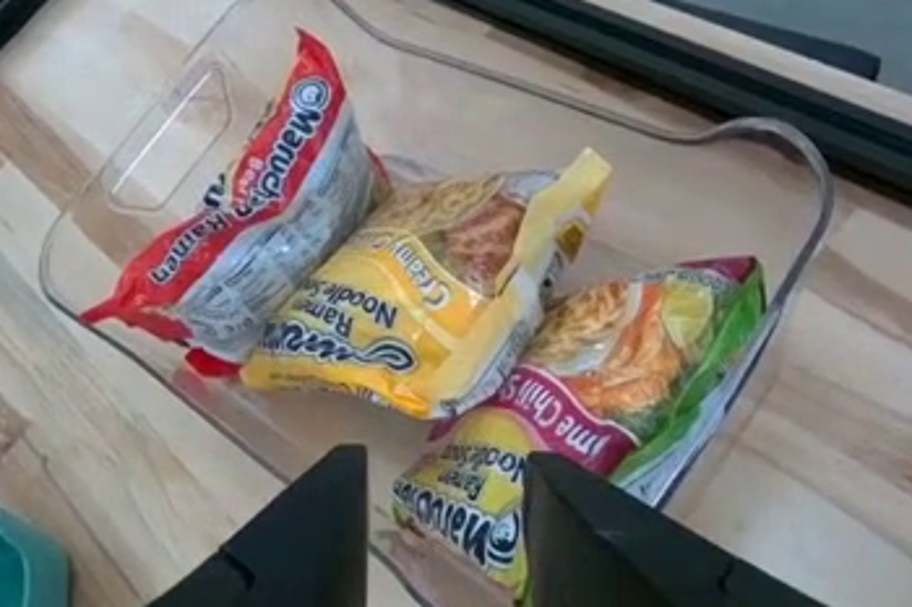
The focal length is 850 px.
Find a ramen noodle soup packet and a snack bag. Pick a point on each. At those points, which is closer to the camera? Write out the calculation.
Ramen noodle soup packet: pixel (639, 339), depth ~ 24.4 cm
Snack bag: pixel (402, 332), depth ~ 28.9 cm
Depths: 24.4 < 28.9
Answer: ramen noodle soup packet
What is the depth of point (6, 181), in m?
0.554
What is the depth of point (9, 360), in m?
0.479
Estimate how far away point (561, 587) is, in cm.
8.8
